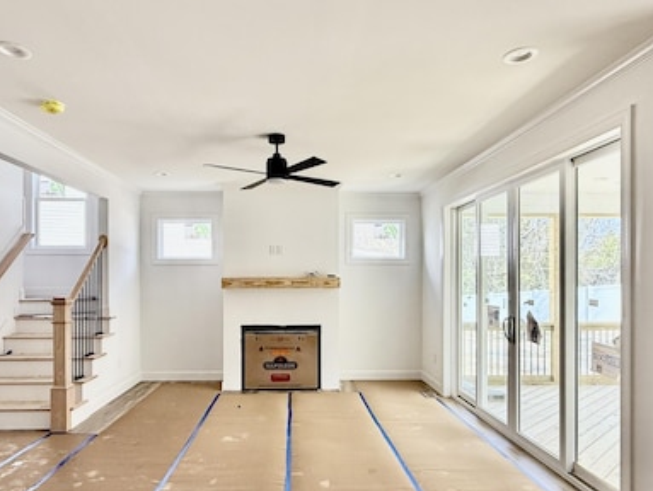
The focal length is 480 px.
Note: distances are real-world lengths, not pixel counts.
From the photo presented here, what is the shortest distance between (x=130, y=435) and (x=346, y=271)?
11.9 feet

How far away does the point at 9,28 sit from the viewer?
2.25 m

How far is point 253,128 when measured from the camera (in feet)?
12.7

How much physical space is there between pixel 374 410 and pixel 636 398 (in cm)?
294

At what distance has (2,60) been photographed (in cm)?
258

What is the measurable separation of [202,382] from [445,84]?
5.03m

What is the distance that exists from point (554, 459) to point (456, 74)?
9.22 feet

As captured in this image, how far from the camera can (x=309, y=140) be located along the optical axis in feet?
13.9

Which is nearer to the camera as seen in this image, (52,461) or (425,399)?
(52,461)

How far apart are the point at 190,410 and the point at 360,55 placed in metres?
4.01

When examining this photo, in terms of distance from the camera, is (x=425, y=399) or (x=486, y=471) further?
(x=425, y=399)

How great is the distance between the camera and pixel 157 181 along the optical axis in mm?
5999

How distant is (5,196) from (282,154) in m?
3.17

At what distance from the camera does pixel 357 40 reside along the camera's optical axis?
8.13ft

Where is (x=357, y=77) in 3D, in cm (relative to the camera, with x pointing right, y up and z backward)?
(17, 98, -294)

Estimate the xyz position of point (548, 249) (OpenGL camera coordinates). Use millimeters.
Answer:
(1702, -45, -3854)

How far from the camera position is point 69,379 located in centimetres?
433

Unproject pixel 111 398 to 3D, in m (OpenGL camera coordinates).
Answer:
(-2.51, -1.79, -5.41)

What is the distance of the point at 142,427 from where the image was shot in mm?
4410

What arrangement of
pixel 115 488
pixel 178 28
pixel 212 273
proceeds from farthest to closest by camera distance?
pixel 212 273 > pixel 115 488 > pixel 178 28

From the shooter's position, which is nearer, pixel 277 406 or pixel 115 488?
pixel 115 488

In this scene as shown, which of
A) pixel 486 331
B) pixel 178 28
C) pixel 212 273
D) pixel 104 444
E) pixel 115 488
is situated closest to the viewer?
pixel 178 28

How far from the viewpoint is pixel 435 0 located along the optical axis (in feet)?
7.07
